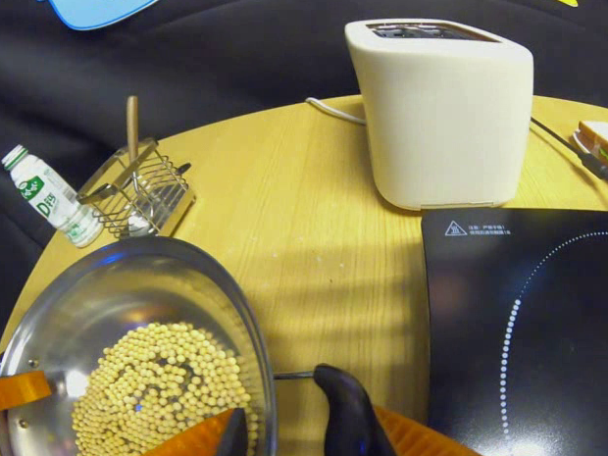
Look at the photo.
[request] How far is pixel (171, 112) from me, looking through this camera, in cm?
[reply] 58.8 cm
[request] Estimate the distance from the camera to pixel (119, 423). (Unit: cm)
[reply] 16.7 cm
[request] Estimate the distance that separates pixel (119, 423) and pixel (119, 65). (Unit: cm)
[reply] 66.5 cm
[request] Please tell me the depth of pixel (297, 412) as seen from the camera. (Unit: cm)
[reply] 17.6 cm
[request] Pixel (519, 97) — depth, in cm?
[reply] 16.8 cm
[request] Work out how far pixel (292, 155) is from the camera's viewpoint. (Unit: cm)
[reply] 40.0 cm
[request] Which object has the greater depth, pixel (119, 65) or pixel (527, 279)?
[reply] pixel (119, 65)
